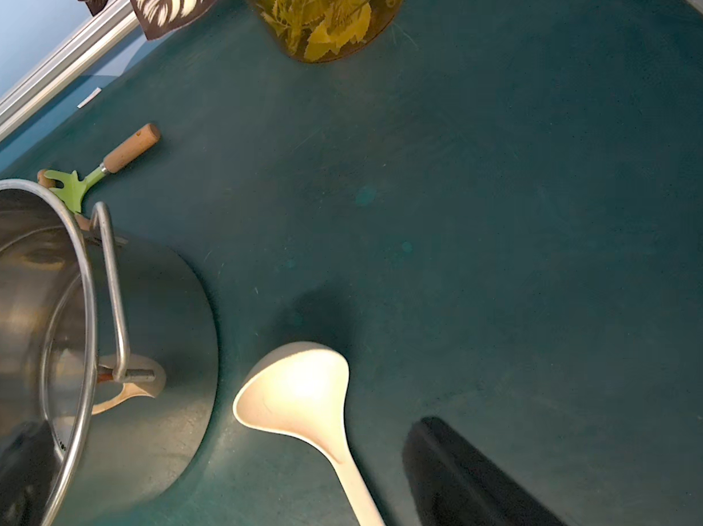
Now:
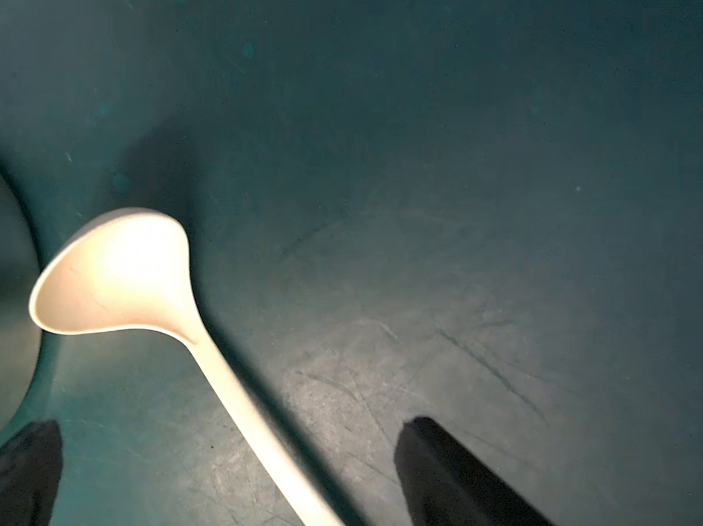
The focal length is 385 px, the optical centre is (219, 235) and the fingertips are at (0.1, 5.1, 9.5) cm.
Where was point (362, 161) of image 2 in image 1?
[497, 348]
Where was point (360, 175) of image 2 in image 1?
[494, 358]
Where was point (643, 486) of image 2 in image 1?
out of view
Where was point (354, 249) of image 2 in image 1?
[488, 418]
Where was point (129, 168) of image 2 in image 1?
[302, 309]
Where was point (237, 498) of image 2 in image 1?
out of view
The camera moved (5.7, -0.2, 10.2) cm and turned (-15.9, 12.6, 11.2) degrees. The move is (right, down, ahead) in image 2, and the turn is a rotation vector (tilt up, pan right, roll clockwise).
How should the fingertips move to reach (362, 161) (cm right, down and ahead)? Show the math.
Match in image 1: (497, 348)
Lens distortion: small, but non-square pixels can throw off triangulation
Estimated depth ≈ 20.7 cm
Right of the camera ≈ 7.7 cm
Down from the camera ≈ -3.7 cm
Offset = (right, down, depth) − fingertips = (7.7, -3.7, 20.7) − (0.1, 5.1, 9.5) = (7.6, -8.8, 11.2) cm
Is that point where the fingertips would close? no
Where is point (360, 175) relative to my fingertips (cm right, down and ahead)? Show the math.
Match in image 1: (494, 358)
Lens distortion: small, but non-square pixels can throw off triangulation
Estimated depth ≈ 20.7 cm
Right of the camera ≈ 7.6 cm
Down from the camera ≈ -3.0 cm
Offset = (right, down, depth) − fingertips = (7.6, -3.0, 20.7) − (0.1, 5.1, 9.5) = (7.5, -8.1, 11.2) cm
Is that point where the fingertips would close? no
